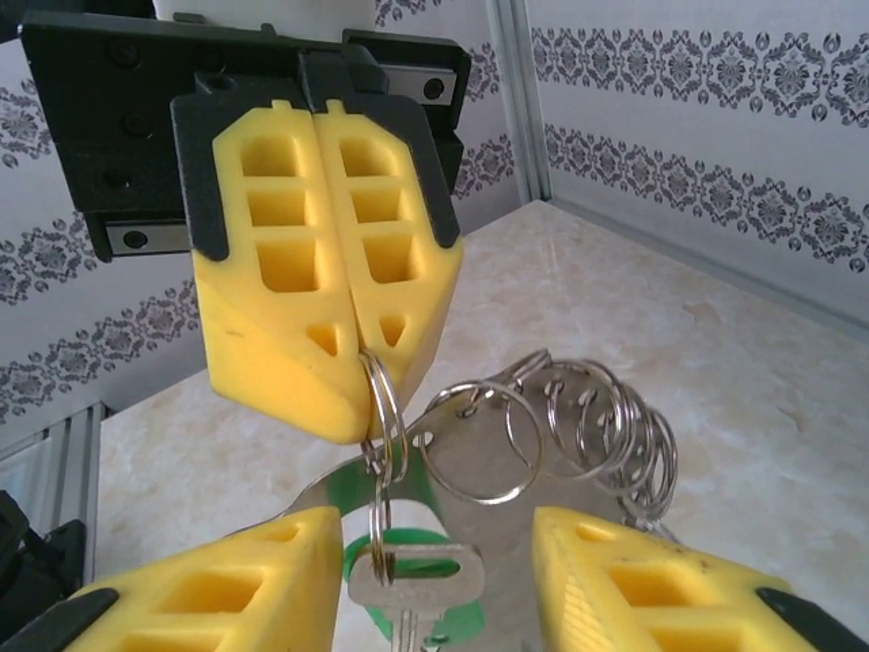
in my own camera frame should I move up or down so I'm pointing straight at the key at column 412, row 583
down

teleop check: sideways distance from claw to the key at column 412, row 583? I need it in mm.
5 millimetres left

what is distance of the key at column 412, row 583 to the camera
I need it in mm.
104 millimetres

